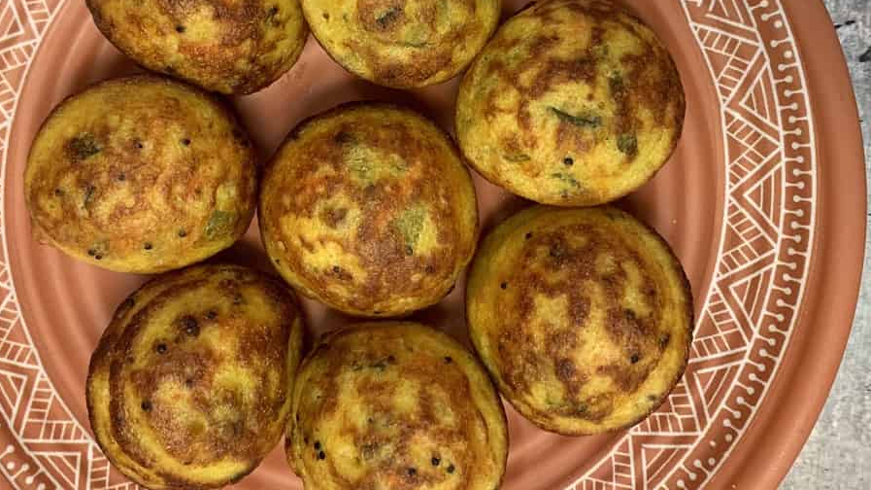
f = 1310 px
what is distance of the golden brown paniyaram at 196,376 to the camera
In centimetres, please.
25.8 centimeters

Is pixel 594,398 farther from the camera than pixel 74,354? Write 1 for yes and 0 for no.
0

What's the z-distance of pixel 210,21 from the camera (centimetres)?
26.0 centimeters

